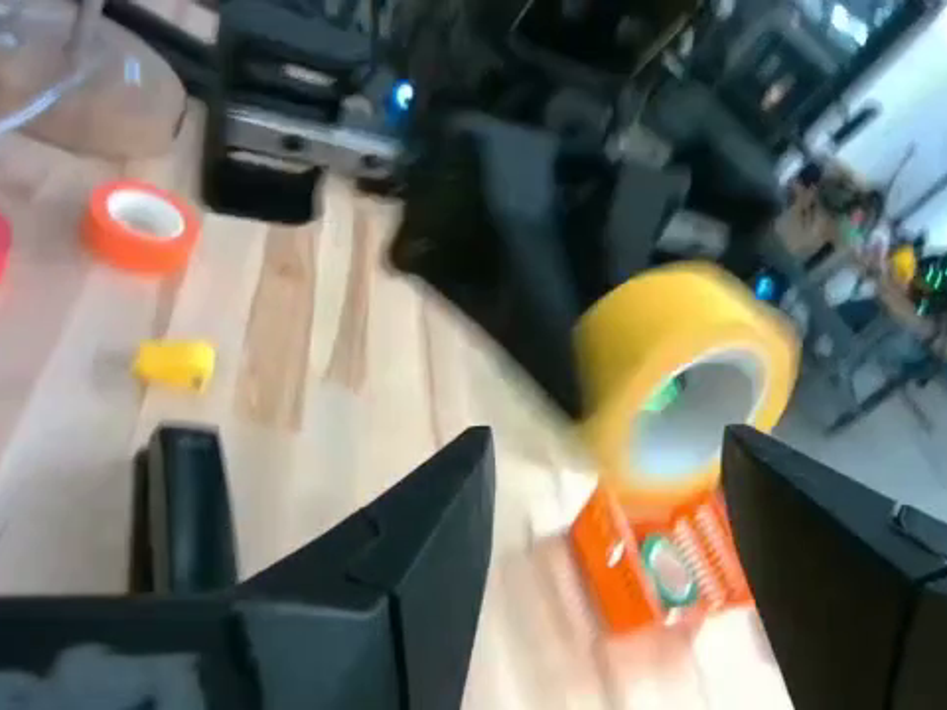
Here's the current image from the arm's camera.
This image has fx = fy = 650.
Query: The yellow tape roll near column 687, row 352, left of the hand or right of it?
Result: Right.
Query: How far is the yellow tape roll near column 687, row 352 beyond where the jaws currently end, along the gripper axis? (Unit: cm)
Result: 4.3 cm.
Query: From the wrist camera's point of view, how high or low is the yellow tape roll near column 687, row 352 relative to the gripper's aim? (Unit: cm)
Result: Up: 0.4 cm.
